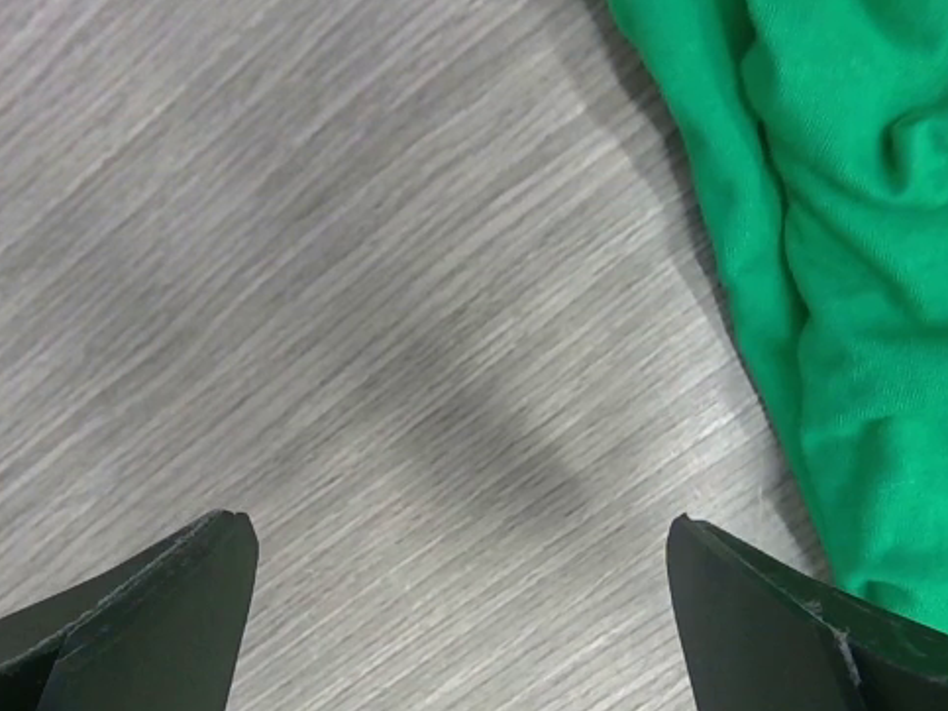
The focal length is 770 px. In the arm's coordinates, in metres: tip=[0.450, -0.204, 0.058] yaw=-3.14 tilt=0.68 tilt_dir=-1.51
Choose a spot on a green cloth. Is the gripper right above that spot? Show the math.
Green cloth: pixel (892, 122)
Where the gripper would land: (468, 481)
Gap right in the image ≈ 0.081 m
Gap up in the image ≈ 0.079 m
Image right, in the arm's axes = (cos(yaw), sin(yaw)) = (cos(-3.14), sin(-3.14)) = (-1.000, -0.002)
Image up, in the arm's axes = (-sin(yaw), cos(yaw)) = (0.002, -1.000)
Move = gap right * image right + gap up * image up = 0.081 * (-1.000, -0.002) + 0.079 * (0.002, -1.000) = (-0.081, -0.079) m
New position = tip + move = (0.450, -0.204) + (-0.081, -0.079) = (0.369, -0.283) m
Distance to move = sqrt((-0.081)^2 + (-0.079)^2) = 0.113 m
Lined up (within 0.02 m)? 0.113 >= 0.02, so no
